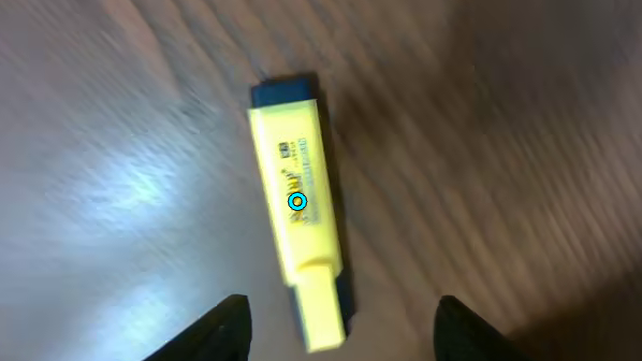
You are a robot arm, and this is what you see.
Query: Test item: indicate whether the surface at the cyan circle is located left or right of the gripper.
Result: Left
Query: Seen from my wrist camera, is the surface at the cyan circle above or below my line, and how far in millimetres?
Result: Up by 7 millimetres
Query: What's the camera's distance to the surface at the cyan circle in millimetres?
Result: 139 millimetres
